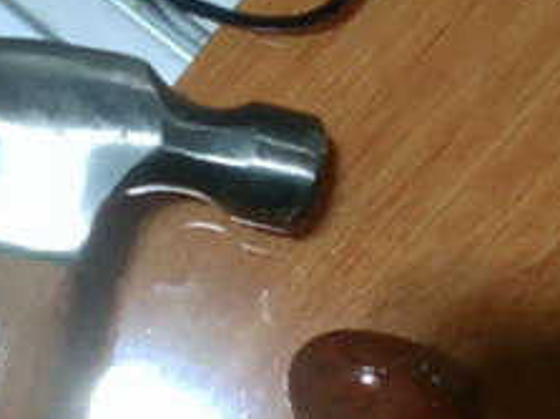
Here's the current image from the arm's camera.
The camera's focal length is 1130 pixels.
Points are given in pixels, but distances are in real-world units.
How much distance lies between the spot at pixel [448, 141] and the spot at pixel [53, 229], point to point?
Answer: 0.107 m
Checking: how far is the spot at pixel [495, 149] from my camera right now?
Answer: 0.299 m
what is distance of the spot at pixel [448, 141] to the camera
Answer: 0.300 m
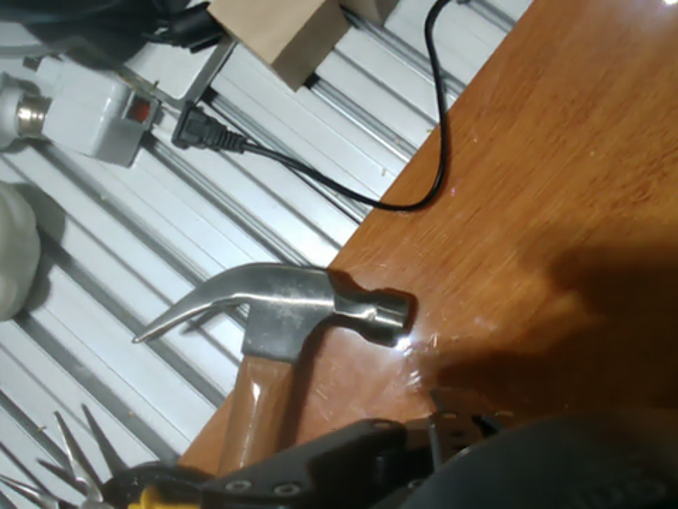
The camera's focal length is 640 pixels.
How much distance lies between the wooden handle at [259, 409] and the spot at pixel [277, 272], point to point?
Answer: 0.069 m
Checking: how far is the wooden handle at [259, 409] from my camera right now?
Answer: 0.321 m
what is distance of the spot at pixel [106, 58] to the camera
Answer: 0.397 m
